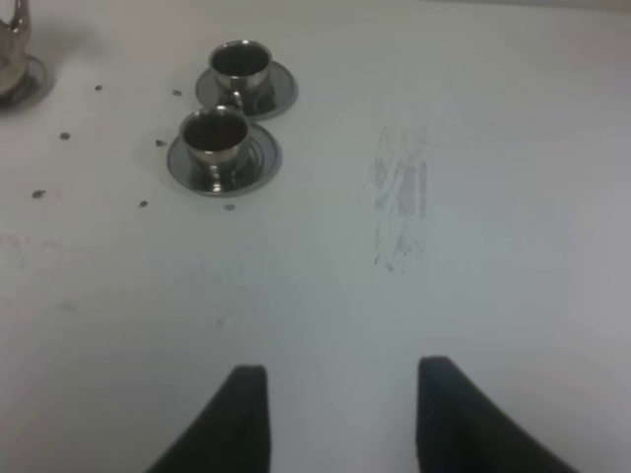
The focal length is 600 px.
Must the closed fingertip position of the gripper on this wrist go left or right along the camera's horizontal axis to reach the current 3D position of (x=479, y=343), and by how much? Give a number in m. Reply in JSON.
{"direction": "right", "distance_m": 0.109}

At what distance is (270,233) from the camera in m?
0.477

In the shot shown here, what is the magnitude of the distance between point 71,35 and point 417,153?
1.311 ft

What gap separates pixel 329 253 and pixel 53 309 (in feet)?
0.669

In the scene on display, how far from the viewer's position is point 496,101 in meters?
0.580

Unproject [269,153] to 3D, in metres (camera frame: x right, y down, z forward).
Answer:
(-0.042, -0.075, 0.529)

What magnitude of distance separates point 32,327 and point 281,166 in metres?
0.233

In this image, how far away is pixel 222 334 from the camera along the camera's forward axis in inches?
16.48

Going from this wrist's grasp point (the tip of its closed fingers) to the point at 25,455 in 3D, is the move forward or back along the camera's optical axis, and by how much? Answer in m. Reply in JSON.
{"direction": "back", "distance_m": 0.036}

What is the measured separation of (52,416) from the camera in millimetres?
382

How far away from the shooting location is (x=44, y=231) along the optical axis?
0.479 meters

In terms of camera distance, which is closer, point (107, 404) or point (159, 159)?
point (107, 404)

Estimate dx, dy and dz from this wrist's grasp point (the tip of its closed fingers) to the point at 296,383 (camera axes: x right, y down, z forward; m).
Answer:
(-0.016, 0.066, 0.274)

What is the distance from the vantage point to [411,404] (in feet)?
1.261

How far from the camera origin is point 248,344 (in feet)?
1.356

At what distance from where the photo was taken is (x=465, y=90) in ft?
1.938

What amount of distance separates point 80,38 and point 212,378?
43.7 centimetres

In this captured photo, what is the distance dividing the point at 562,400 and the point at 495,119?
49.4cm

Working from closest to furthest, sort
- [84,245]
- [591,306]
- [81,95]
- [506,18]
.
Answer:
[591,306] < [84,245] < [81,95] < [506,18]

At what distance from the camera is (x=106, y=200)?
1.641 feet

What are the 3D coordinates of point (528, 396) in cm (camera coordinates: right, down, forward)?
(13.5, 10.2, 38.7)

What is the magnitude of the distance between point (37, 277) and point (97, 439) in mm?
399

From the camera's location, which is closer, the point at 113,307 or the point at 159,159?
the point at 113,307

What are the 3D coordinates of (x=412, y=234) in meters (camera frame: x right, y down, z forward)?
(0.075, -0.003, 0.476)

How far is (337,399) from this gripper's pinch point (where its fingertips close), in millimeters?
278

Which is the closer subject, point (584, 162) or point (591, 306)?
point (591, 306)

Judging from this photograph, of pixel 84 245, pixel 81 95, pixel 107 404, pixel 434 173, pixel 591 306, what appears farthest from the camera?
pixel 81 95
